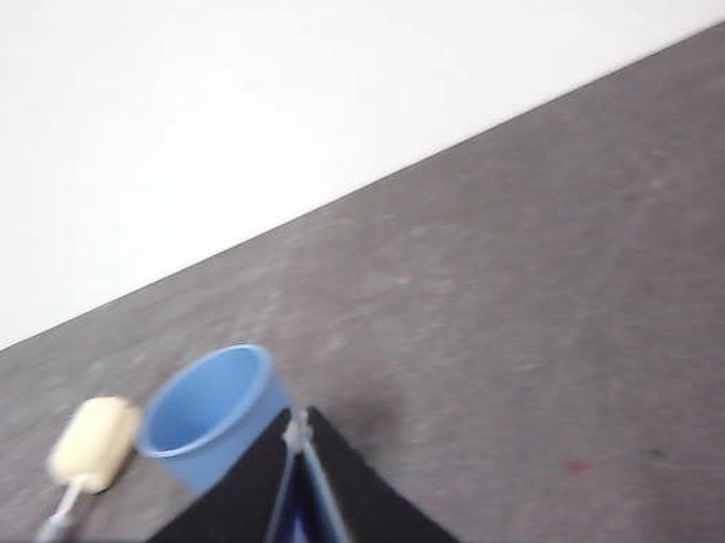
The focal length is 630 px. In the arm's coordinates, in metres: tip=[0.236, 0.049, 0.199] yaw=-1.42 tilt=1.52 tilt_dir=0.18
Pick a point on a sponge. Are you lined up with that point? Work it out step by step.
Sponge: pixel (95, 441)
Going straight down, the gripper lands: below the image
Error right in the image ≈ -0.259 m
Error up in the image ≈ 0.319 m
Image right, in the arm's axes = (cos(yaw), sin(yaw)) = (cos(-1.42), sin(-1.42)) = (0.150, -0.989)
Image up, in the arm's axes = (-sin(yaw), cos(yaw)) = (0.989, 0.150)
Move = error right · image right + error up · image up = -0.259 · (0.150, -0.989) + 0.319 · (0.989, 0.150) = (0.277, 0.304) m
Goal = tip + move = (0.236, 0.049) + (0.277, 0.304) = (0.513, 0.353) m
Length of the move = √(0.277² + 0.304²) = 0.411 m
Lined up (within 0.02 m)? 0.411 ≥ 0.02, so no
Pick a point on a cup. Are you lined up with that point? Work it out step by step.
Cup: pixel (210, 414)
Going straight down, the gripper lands: below the image
Error right in the image ≈ -0.111 m
Error up in the image ≈ 0.209 m
Image right, in the arm's axes = (cos(yaw), sin(yaw)) = (cos(-1.42), sin(-1.42)) = (0.150, -0.989)
Image up, in the arm's axes = (-sin(yaw), cos(yaw)) = (0.989, 0.150)
Move = error right · image right + error up · image up = -0.111 · (0.150, -0.989) + 0.209 · (0.989, 0.150) = (0.190, 0.141) m
Goal = tip + move = (0.236, 0.049) + (0.190, 0.141) = (0.426, 0.190) m
Length of the move = √(0.190² + 0.141²) = 0.237 m
Lined up (within 0.02 m)? 0.237 ≥ 0.02, so no
